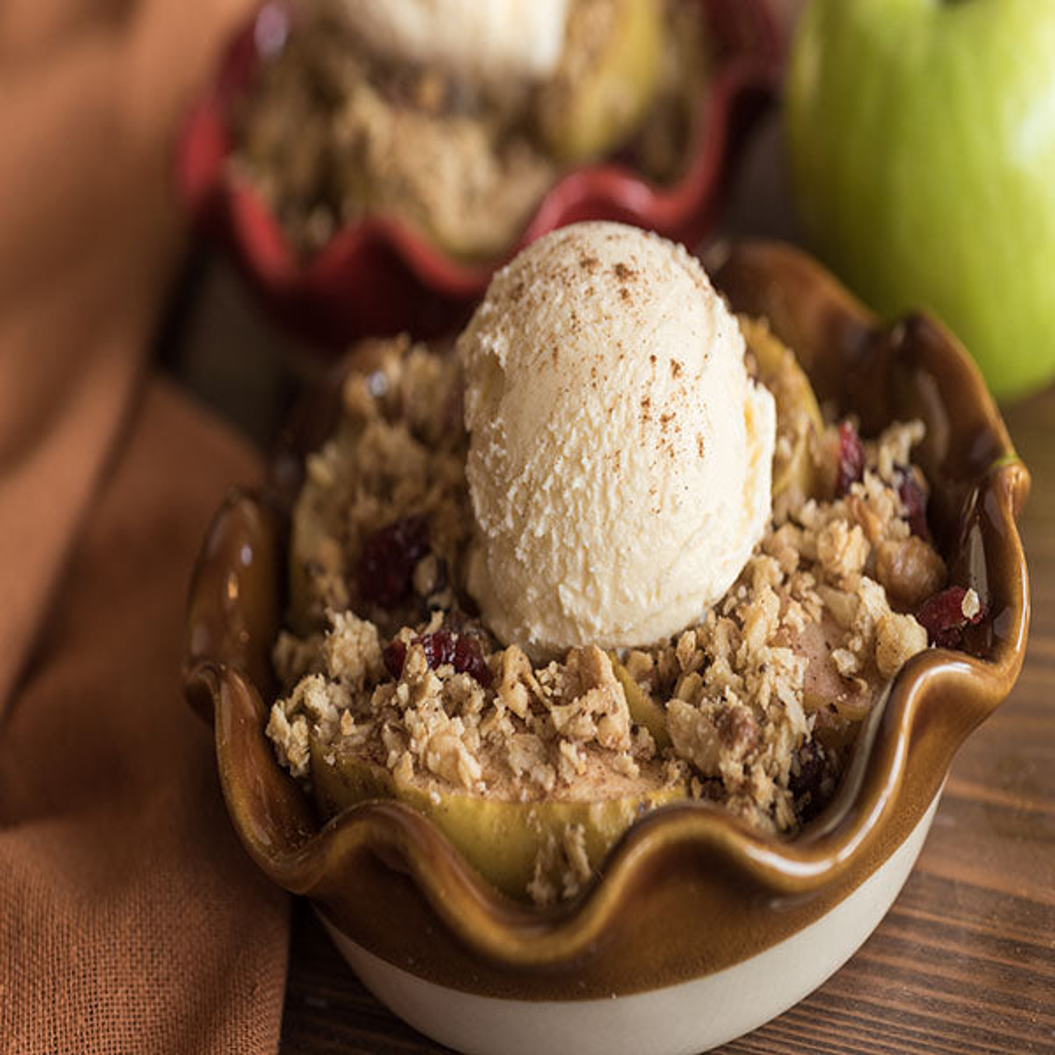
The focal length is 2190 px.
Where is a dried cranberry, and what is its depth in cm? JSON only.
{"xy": [443, 654], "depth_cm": 32.2}
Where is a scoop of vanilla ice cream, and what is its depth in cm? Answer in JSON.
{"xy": [609, 442], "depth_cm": 31.6}
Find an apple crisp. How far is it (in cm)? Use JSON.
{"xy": [589, 700], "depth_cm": 31.1}
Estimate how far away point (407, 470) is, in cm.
35.5
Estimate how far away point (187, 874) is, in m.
0.34
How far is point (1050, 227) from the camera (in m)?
0.40
